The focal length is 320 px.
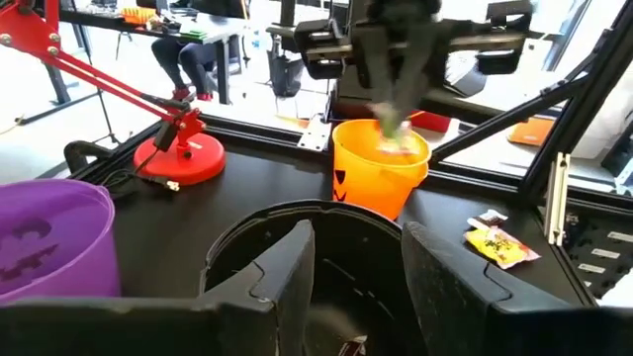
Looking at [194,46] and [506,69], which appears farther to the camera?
[194,46]

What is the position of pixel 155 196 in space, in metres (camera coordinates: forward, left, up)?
(0.482, 0.247, -0.023)

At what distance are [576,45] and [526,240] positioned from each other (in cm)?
299.6

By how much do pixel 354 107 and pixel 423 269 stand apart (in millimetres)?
500

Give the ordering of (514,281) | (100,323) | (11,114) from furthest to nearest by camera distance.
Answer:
(11,114)
(514,281)
(100,323)

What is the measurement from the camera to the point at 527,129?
2765 millimetres

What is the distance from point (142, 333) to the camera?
0.118 feet

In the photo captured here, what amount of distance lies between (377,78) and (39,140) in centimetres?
252.4

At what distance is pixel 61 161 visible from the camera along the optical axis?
1.862 m

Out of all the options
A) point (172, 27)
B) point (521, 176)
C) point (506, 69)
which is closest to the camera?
point (506, 69)

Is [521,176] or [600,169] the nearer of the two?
[521,176]

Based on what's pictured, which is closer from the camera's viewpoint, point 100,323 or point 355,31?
point 100,323

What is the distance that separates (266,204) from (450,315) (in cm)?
44.4

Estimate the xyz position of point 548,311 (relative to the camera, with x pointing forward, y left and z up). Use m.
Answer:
(0.042, -0.031, -0.017)

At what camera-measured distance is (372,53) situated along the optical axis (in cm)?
25.7

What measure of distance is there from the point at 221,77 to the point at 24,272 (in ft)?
6.716

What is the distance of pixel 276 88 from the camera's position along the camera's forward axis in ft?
10.263

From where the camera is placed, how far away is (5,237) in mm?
307

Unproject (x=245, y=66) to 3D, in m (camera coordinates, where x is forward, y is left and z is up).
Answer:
(2.779, 0.640, 0.996)

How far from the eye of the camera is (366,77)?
26.5cm

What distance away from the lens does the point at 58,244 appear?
13.24 inches

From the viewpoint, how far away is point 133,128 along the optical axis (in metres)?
2.211

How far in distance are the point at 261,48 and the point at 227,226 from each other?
302.9 cm
